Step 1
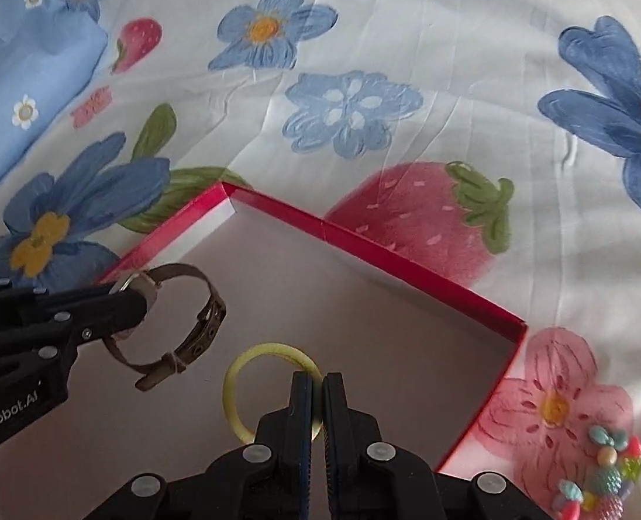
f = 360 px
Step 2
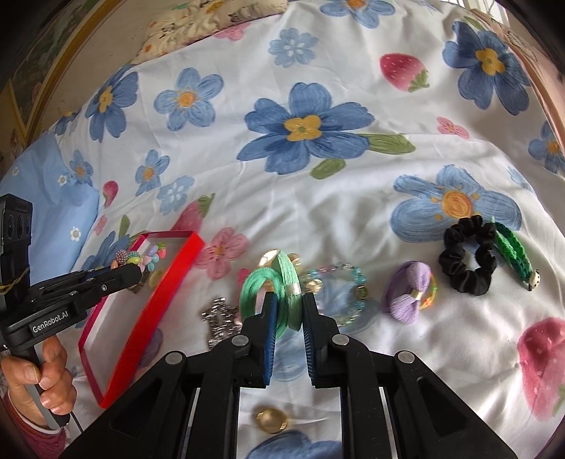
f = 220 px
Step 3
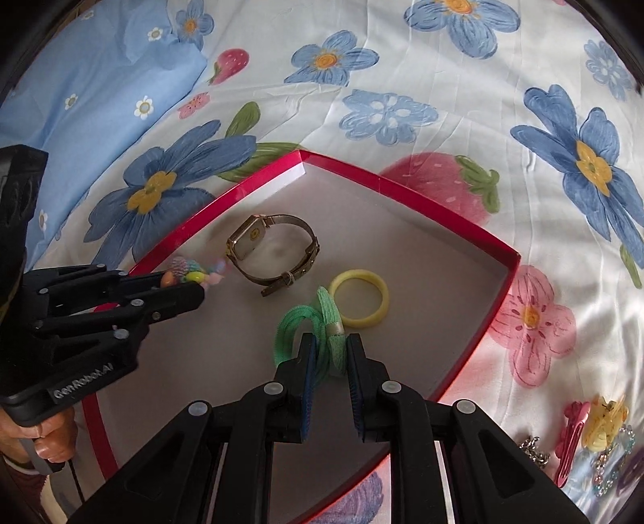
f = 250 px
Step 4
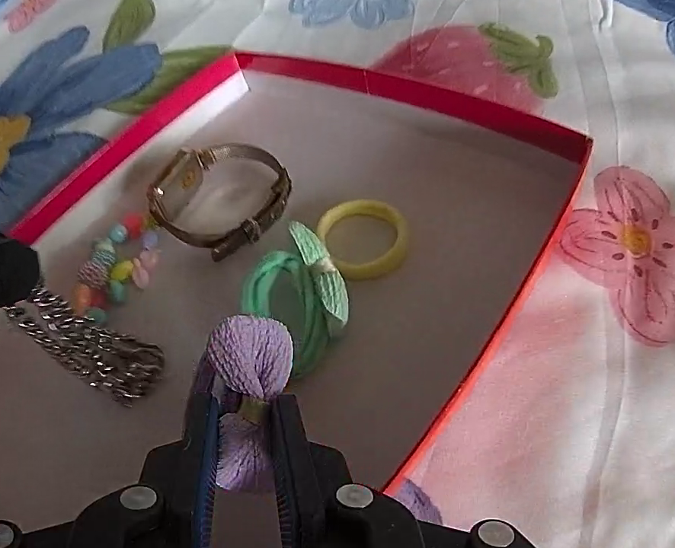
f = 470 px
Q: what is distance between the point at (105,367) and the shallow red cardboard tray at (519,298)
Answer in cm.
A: 14.9 centimeters
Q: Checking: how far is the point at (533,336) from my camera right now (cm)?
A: 15.3 centimeters
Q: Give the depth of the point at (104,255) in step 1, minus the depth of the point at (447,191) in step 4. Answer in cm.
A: 4.5 centimeters
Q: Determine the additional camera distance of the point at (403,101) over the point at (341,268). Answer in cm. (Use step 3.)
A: 7.2 centimeters
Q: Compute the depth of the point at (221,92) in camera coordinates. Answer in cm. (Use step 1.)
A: 31.8 centimeters
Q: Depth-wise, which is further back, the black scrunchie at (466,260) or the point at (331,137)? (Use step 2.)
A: The point at (331,137)
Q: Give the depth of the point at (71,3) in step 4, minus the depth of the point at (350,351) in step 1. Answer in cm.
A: 19.9 centimeters
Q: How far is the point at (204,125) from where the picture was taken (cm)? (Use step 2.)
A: 44.0 centimeters
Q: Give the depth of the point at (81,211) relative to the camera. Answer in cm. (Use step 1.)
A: 27.9 centimeters
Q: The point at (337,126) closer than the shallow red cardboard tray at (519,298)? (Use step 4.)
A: No
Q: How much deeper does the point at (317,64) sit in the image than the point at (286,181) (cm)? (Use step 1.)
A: 4.9 centimeters
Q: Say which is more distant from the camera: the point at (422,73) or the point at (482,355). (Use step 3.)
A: The point at (422,73)
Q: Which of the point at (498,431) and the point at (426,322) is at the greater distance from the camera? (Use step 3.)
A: The point at (426,322)
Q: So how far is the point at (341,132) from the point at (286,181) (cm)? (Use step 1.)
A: 6.2 centimeters
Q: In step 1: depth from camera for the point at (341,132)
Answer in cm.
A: 27.6 centimeters
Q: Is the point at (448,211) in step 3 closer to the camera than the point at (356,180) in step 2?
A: Yes
